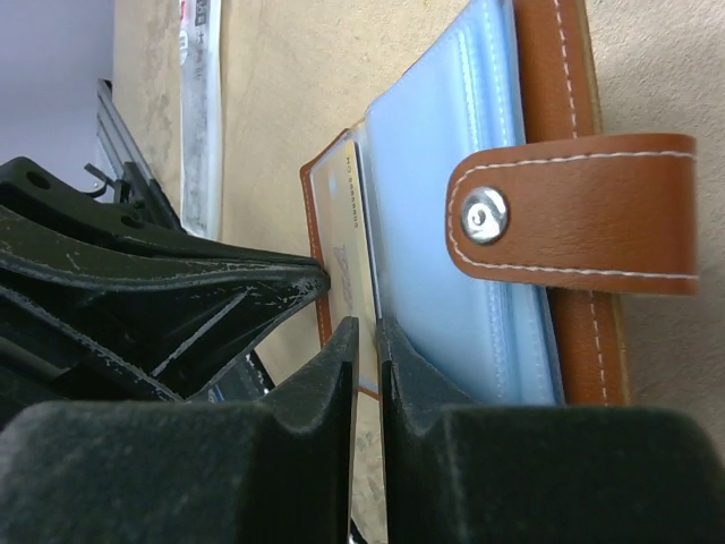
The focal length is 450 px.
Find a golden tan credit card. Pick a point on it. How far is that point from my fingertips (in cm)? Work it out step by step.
Where the fingertips would meet: pixel (366, 325), depth ≈ 15.0 cm
Golden tan credit card: pixel (335, 178), depth ≈ 16.4 cm
Ahead = object depth - fingertip depth = 16.4 - 15.0 = 1.4 cm
Right of the fingertips ≈ -1.1 cm
Down from the fingertips ≈ -5.2 cm
Straight-line distance = sqrt(ahead^2 + right^2 + down^2) = sqrt(1.4^2 + (-1.1)^2 + (-5.2)^2) = 5.5 cm
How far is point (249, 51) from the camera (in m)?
0.25
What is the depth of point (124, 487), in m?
0.03
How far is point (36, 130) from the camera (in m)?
0.58
